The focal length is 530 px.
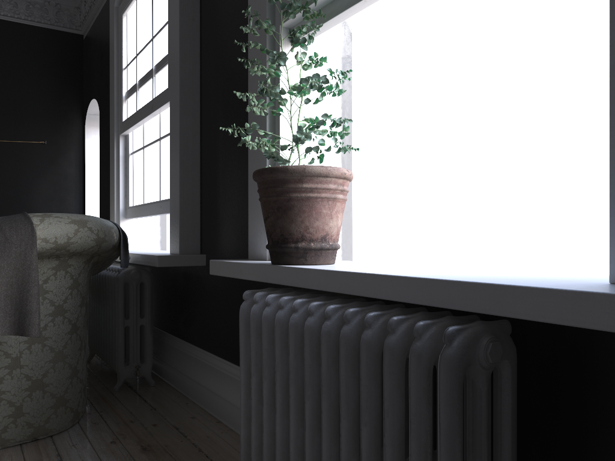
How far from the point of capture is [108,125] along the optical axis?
5.42m

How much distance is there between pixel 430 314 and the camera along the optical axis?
1324mm

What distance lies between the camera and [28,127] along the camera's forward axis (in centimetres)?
624

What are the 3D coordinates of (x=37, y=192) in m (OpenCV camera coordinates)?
(-3.19, -0.57, 6.29)

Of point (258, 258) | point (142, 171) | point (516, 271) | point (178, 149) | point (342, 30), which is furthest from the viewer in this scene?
point (142, 171)

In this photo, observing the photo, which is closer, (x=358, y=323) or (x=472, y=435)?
(x=472, y=435)

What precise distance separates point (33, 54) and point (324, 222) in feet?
19.3

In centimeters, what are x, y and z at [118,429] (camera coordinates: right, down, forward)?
(-100, 99, 281)

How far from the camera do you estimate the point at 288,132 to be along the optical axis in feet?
7.42

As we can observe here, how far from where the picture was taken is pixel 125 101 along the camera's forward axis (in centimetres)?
450

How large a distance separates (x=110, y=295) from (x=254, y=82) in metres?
2.02

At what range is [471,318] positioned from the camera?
1279 millimetres

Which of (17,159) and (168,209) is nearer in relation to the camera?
(168,209)

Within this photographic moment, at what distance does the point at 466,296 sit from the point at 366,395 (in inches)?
14.5

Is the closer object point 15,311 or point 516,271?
point 516,271

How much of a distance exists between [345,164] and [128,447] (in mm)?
1714

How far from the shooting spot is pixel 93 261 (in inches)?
119

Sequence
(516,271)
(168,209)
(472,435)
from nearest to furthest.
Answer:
1. (472,435)
2. (516,271)
3. (168,209)

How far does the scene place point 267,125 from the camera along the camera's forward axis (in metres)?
2.27

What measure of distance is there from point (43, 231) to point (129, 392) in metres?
1.46

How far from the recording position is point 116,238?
292cm

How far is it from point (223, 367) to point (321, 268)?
152 centimetres

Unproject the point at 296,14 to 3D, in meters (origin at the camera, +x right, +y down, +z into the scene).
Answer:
(-0.04, -0.91, 2.12)
